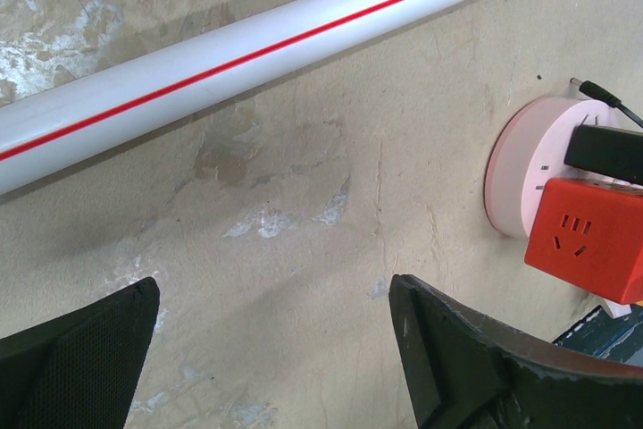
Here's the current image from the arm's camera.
(1) Estimate the left/right move needed to align the gripper with the white PVC pipe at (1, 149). I need it in centimeters.
Solution: left: 8.6
(2) How far in front of the end effector tip, along its axis, is the white PVC pipe? I need it in centimeters.
Solution: 1.5
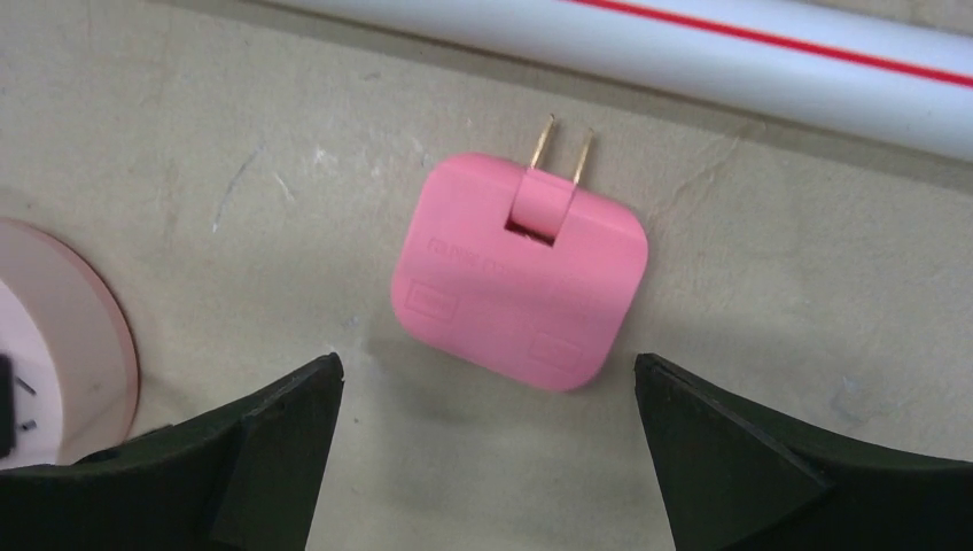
(3) Estimate the left/right move needed to align the gripper with the white PVC pipe. I need it in centimeters.
Solution: right: 8.5
(4) How far in front of the end effector tip, along its axis, is the white PVC pipe? I need it in centimeters.
Solution: 2.8
